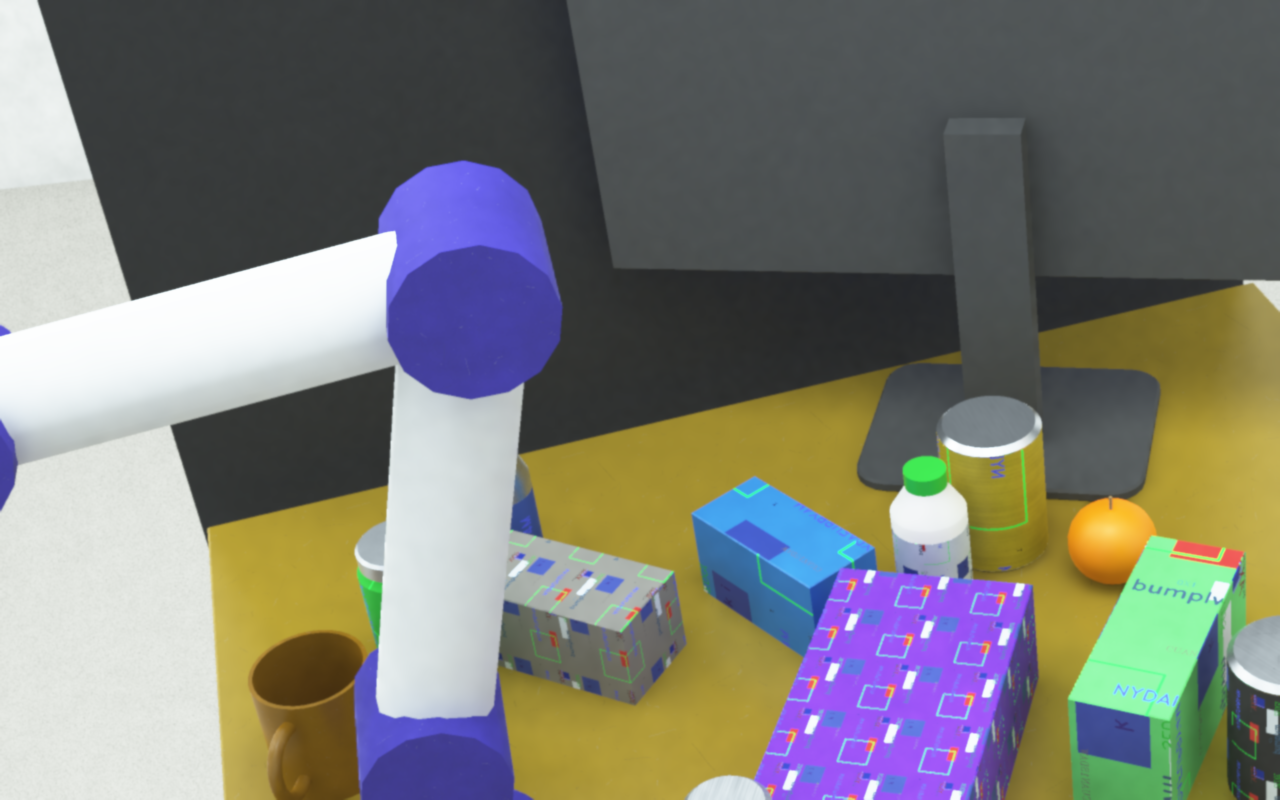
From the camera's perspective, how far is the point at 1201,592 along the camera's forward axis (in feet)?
4.690

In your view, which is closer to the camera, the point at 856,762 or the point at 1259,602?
the point at 856,762

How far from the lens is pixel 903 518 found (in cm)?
155.8

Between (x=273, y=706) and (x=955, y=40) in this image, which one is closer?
(x=273, y=706)

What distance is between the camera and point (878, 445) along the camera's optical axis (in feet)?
5.787

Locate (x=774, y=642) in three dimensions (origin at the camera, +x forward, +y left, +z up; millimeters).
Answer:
(1597, -96, -172)

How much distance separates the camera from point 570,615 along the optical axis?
1547 mm

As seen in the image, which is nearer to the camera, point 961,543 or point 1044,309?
point 961,543

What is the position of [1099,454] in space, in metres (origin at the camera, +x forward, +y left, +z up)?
(1.711, -0.350, -0.042)

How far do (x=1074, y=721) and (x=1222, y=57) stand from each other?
0.481m

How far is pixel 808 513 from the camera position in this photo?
5.238 ft

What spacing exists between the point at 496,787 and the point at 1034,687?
39.4 centimetres

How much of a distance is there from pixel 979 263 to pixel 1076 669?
1.031 feet

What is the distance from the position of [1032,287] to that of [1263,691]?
43.1 cm

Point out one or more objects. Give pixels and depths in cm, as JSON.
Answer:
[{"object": "bottle", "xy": [930, 523], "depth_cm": 155.0}, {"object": "box", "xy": [1157, 675], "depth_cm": 137.1}]

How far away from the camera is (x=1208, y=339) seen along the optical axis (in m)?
1.839

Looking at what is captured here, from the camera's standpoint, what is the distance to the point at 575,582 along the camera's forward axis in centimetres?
157.7

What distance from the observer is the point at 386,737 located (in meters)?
1.318
